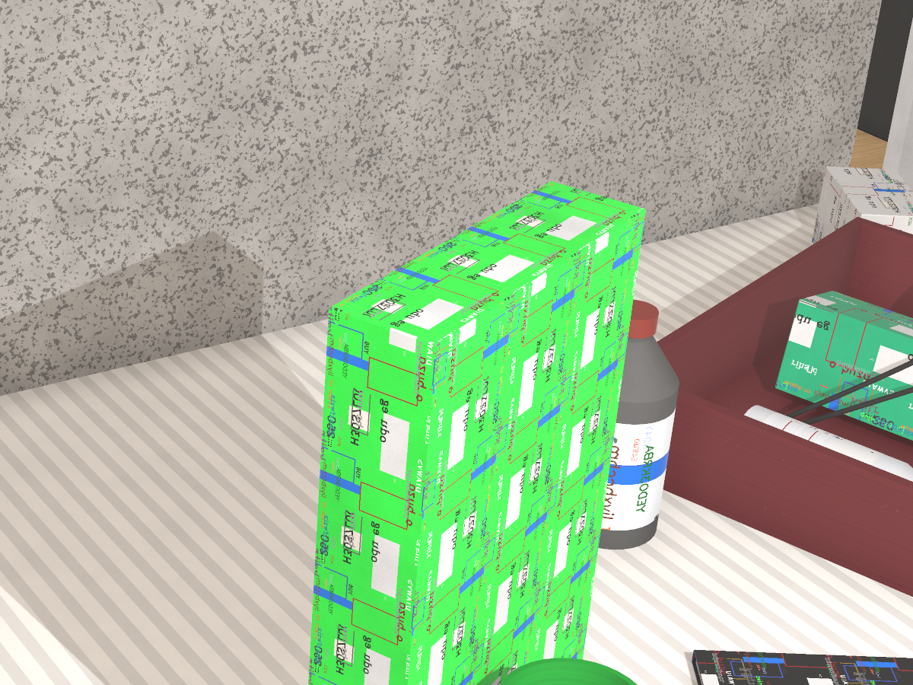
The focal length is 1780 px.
the spot at 13,612 depth from viewpoint (meters): 1.06
the spot at 607,147 depth from viewpoint (meters): 1.55
the spot at 822,500 depth from viewpoint (meters): 1.17
the spot at 759,264 depth from viewpoint (meters): 1.61
the spot at 150,124 depth from viewpoint (meters): 1.27
